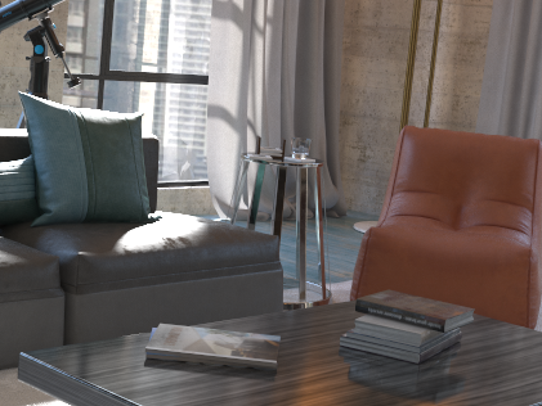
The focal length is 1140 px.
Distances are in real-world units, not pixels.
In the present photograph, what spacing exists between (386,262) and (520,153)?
3.07 ft

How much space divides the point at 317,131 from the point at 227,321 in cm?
419

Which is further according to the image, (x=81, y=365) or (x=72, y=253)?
(x=72, y=253)

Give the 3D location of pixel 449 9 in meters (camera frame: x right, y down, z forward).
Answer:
(1.19, -1.29, 7.68)

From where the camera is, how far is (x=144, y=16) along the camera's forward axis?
21.5 ft

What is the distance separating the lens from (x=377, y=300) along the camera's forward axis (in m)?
3.10

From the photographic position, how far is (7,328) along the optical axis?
3.54 metres

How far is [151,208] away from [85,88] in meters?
1.92

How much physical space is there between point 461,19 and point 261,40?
5.51 ft

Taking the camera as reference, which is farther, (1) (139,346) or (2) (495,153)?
(2) (495,153)

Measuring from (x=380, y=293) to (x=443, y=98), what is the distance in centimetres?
478

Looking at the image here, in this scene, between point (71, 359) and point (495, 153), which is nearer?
point (71, 359)

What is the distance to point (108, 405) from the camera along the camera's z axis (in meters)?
2.46

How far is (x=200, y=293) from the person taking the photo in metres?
4.12

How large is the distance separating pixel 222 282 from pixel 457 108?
4.04 meters

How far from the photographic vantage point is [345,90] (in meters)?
7.84

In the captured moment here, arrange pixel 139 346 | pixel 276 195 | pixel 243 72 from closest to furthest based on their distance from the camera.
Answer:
pixel 139 346
pixel 276 195
pixel 243 72

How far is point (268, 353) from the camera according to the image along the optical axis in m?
2.81

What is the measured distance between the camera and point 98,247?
12.6ft

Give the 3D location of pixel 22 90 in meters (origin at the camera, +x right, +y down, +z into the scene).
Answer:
(-1.30, -0.59, 5.93)

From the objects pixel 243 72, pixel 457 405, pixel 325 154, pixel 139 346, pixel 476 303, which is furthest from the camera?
pixel 325 154

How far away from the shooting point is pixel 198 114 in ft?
22.9

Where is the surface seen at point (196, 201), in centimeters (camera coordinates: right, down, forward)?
(-46, -1, 699)
